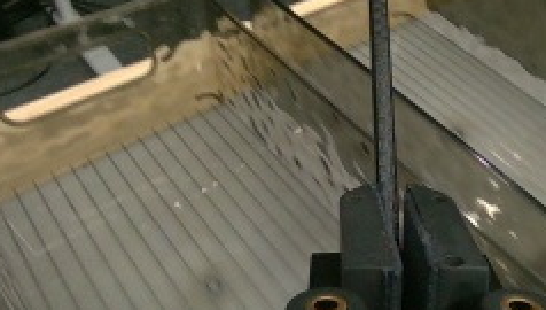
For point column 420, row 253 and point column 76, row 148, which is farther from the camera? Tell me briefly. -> Point column 76, row 148 is the more distant one.
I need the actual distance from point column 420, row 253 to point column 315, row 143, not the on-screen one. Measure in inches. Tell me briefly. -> 6.9 in
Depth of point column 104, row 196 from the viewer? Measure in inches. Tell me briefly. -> Somewhere near 11.5 in.
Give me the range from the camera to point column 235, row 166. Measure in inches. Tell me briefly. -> 11.9 in or so.
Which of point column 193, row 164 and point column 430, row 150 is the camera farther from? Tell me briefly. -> I think point column 193, row 164.
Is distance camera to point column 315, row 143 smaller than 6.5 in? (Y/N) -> N
